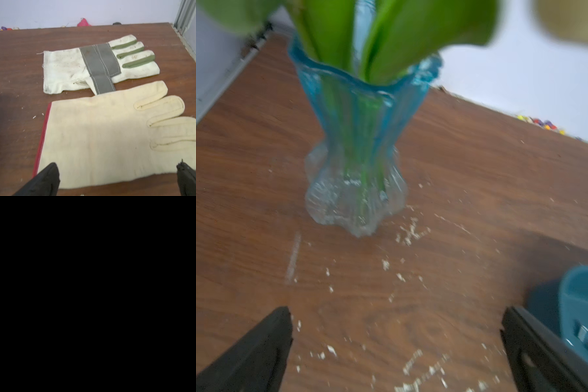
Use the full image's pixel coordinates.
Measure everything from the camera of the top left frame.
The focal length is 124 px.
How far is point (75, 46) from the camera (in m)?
0.343
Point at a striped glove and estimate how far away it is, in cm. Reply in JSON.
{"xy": [97, 64], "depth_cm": 28.6}
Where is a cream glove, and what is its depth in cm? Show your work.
Location: (101, 136)
Edge pixels: (108, 92), (122, 181)
Span in the image = √((122 − 108)² + (181 − 92)²) = 90 px
Real span ≈ 13.5 cm
Distance from the camera = focal length × real span ÷ span in the image = 124 × 13.5 ÷ 90 = 18.6 cm
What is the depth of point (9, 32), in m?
0.375
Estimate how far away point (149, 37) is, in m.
0.375
